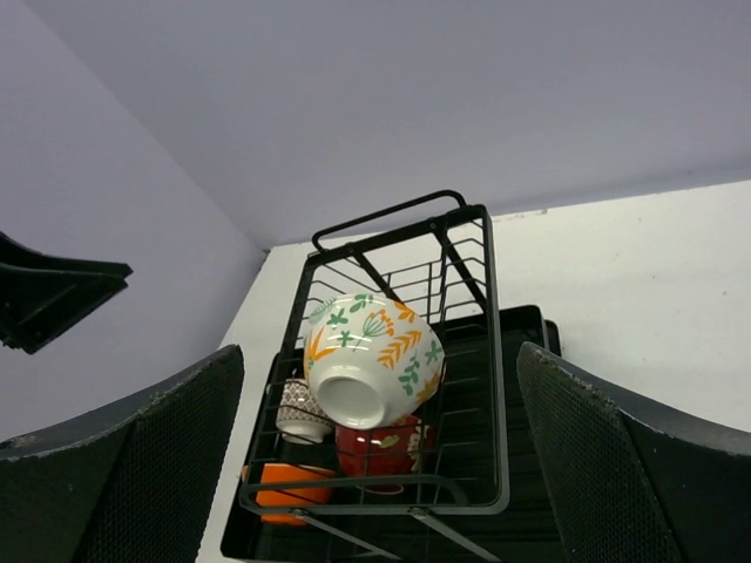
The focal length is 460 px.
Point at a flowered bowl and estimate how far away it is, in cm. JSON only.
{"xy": [373, 352], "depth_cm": 32.1}
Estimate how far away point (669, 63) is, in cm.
56.6
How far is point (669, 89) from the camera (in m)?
0.59
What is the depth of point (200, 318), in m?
1.01
